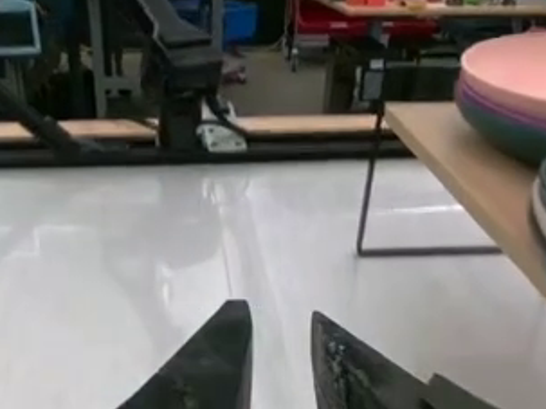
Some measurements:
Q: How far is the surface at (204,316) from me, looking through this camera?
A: I'd say 46.6 cm.
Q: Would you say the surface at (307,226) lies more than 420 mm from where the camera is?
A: Yes.
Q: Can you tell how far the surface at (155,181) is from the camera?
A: Close to 68.4 cm.
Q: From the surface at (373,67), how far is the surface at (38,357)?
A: My estimate is 265.3 cm.
